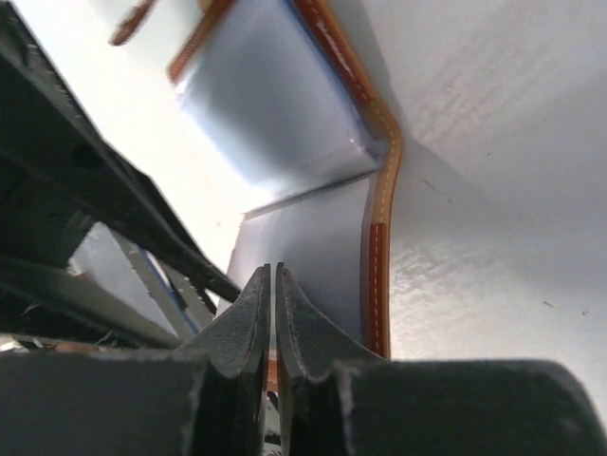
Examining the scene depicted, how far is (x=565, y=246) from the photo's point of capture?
0.112 metres

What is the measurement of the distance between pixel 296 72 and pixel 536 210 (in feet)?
0.261

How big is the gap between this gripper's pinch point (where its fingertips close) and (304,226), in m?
0.021

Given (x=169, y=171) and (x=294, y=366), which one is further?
(x=169, y=171)

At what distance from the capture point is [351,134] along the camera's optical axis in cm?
12.6

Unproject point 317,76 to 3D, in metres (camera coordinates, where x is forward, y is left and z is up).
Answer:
(0.125, -0.004, 0.046)

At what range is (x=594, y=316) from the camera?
11.5cm

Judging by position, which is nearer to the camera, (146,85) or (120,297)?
(146,85)

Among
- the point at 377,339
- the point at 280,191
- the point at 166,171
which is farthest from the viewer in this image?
the point at 166,171

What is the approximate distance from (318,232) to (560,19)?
8.6cm

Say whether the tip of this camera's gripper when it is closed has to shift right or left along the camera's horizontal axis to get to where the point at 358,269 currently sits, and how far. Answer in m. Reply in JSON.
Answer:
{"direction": "right", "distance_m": 0.028}

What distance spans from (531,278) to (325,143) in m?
0.073

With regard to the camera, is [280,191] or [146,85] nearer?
[280,191]

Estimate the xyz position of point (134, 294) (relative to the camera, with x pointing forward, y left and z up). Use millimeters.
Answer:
(485, 207, -81)

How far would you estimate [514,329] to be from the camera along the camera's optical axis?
13.5 centimetres

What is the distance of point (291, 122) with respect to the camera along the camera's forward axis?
0.140 m

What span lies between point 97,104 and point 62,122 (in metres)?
0.226

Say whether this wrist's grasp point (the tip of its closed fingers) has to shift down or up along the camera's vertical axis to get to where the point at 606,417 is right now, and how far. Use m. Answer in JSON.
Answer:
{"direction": "down", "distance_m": 0.039}

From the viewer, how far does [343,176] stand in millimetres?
140

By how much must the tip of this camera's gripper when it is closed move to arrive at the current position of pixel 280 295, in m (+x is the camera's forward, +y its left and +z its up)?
(-0.036, -0.005, -0.002)

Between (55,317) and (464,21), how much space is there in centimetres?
13.9

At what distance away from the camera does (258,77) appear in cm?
14.1

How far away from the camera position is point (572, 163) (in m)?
0.102

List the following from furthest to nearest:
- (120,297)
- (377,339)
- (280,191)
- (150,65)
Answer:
(120,297) > (150,65) > (280,191) > (377,339)

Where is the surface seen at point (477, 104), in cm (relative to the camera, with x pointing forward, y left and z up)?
(11.0, -4.5, 3.3)

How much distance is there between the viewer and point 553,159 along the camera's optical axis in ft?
0.341

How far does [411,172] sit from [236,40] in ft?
0.244
